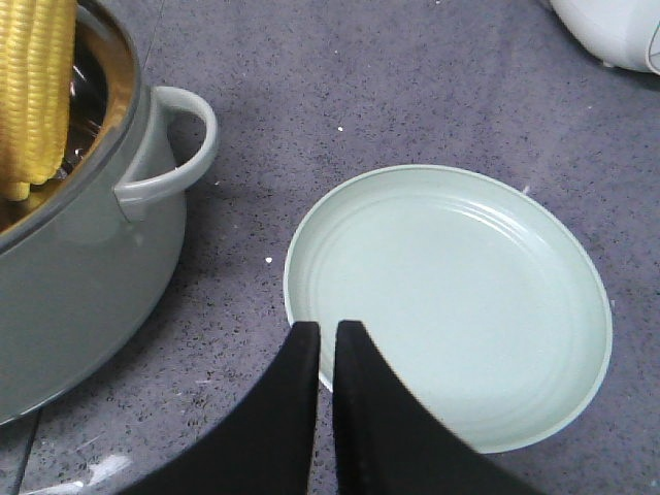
> Measured against the cob at (37, 28), does the white plate at (475, 293) sit left or right in the frame?
right
> which way does the cob at (37, 28) move in the image to get to the white plate at (475, 293), up or down?
down
